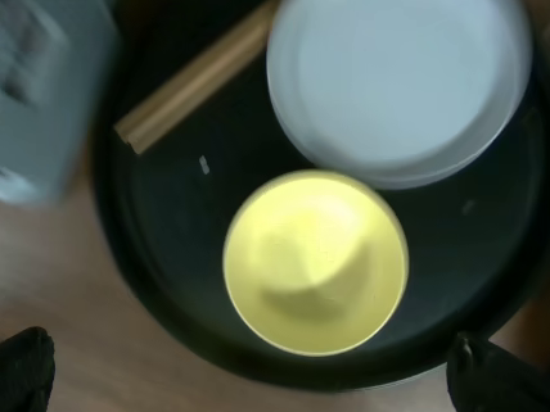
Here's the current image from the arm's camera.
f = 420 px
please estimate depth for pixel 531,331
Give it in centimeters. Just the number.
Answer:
31.6
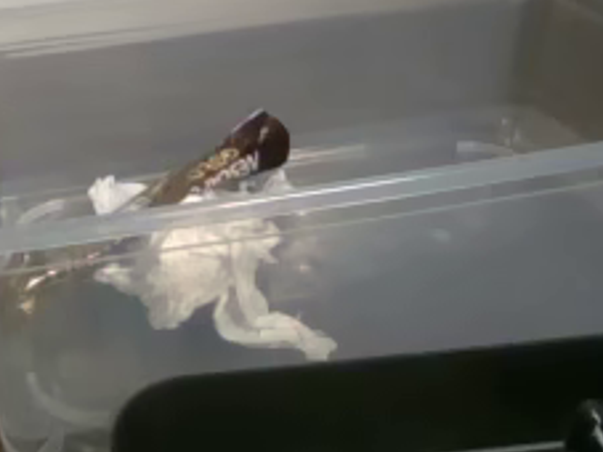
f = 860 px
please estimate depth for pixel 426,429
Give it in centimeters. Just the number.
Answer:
32.0
